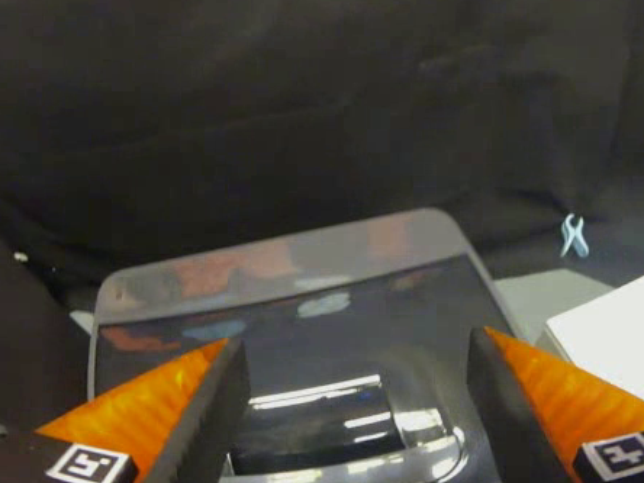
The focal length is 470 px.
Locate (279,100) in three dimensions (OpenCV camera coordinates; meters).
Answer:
(-0.081, -0.292, 0.818)

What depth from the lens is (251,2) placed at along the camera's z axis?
662 mm

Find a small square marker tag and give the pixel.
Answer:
[92, 466]

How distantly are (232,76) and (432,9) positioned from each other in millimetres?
384

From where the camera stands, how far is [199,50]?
71.7 centimetres

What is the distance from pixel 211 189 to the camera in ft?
3.180

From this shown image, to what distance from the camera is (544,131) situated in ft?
3.061

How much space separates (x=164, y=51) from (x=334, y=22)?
302 mm

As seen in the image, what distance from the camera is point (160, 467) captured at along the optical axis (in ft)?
0.292

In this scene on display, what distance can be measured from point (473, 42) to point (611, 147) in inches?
18.77

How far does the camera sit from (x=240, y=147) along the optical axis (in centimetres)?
89.1

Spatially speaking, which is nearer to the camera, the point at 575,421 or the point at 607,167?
the point at 575,421

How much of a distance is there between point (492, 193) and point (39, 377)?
1.014 m

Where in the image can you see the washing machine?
(300, 402)

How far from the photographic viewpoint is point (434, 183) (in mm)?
1022

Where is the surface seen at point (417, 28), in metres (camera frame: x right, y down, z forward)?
(0.167, -0.426, 0.731)

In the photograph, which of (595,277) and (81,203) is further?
(595,277)

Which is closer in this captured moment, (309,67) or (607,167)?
(309,67)

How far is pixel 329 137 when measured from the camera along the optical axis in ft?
2.930
